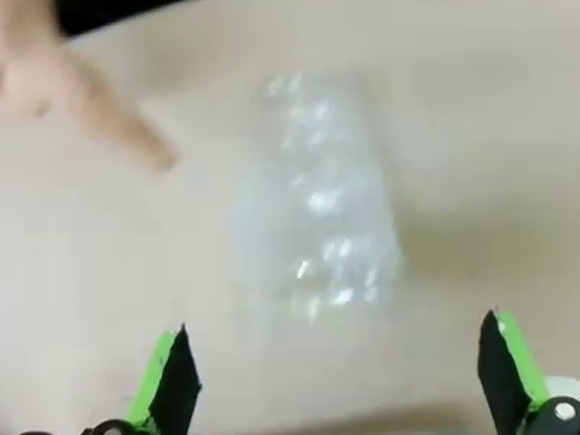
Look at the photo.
depth at the point at 455,155 ... 0.268 m.
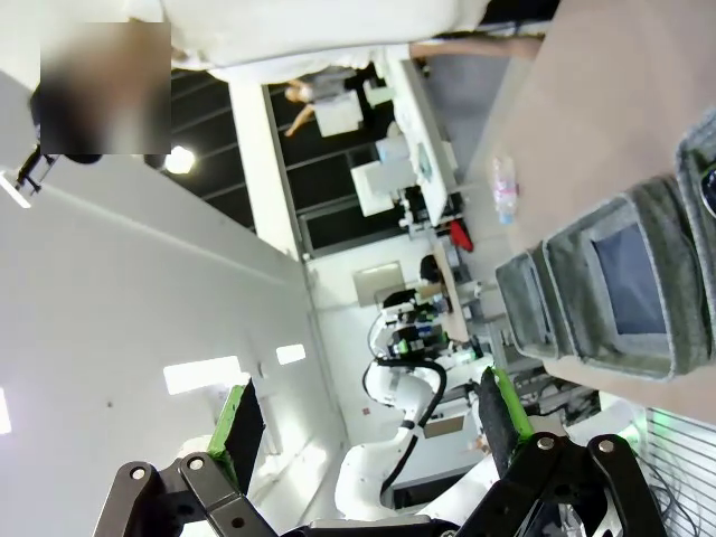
depth at the point at 341,302 ... 5.523 m.
